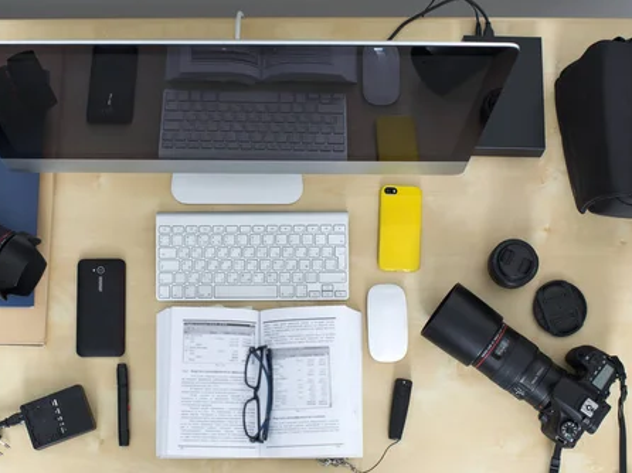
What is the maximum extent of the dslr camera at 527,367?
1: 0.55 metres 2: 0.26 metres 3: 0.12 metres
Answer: 2
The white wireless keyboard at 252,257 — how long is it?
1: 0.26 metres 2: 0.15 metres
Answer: 1
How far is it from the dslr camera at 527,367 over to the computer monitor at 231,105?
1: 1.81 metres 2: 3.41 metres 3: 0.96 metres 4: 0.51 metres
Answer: 4
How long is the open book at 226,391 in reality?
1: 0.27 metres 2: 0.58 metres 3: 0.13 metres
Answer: 1
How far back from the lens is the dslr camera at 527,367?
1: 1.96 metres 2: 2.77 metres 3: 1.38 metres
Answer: 3
